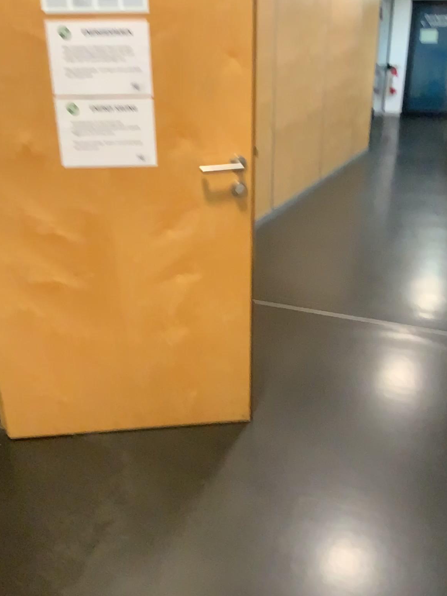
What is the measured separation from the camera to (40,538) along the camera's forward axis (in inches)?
75.6

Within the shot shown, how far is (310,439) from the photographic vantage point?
91.3 inches

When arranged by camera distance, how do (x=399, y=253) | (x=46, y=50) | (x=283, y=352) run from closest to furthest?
(x=46, y=50) < (x=283, y=352) < (x=399, y=253)

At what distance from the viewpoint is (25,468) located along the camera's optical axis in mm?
2212

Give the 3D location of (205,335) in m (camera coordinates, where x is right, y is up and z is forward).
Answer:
(-0.07, -0.14, 2.29)

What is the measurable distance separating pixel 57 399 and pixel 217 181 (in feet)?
3.38

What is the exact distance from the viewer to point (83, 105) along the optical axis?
1892mm

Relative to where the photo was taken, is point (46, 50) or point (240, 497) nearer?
point (46, 50)

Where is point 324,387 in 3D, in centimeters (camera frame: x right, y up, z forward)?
(43, -38, 263)

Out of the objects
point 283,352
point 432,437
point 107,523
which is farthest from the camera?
point 283,352

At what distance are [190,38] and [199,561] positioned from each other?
1548 mm

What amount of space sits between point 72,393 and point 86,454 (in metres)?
0.24

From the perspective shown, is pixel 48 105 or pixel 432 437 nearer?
pixel 48 105

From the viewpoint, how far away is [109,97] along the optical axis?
6.19 feet

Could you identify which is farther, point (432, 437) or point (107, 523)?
point (432, 437)

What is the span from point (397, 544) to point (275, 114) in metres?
3.78

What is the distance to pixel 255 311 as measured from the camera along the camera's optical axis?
3251 mm

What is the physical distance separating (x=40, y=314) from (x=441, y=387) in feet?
5.42

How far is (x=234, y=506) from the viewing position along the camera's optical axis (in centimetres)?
203

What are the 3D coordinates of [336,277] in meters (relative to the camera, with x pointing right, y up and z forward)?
(0.68, 0.13, 3.72)

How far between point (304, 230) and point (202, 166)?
266cm

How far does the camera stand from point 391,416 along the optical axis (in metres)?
2.44

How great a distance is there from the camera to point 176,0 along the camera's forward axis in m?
1.78
